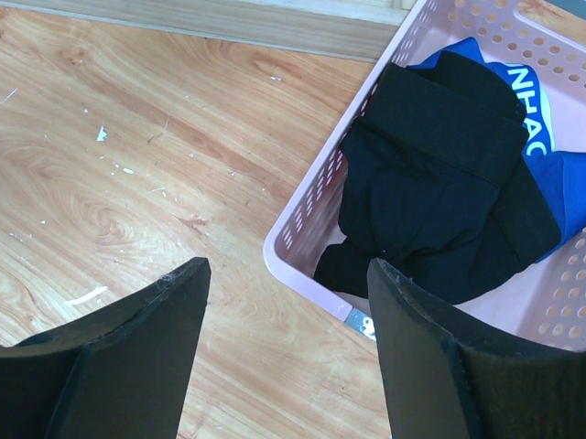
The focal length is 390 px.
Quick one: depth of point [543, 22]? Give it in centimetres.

36.6

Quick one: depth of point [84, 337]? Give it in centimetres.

7.6

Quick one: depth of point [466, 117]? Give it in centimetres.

22.8

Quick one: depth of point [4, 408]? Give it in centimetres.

5.4

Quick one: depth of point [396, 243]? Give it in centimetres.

24.3

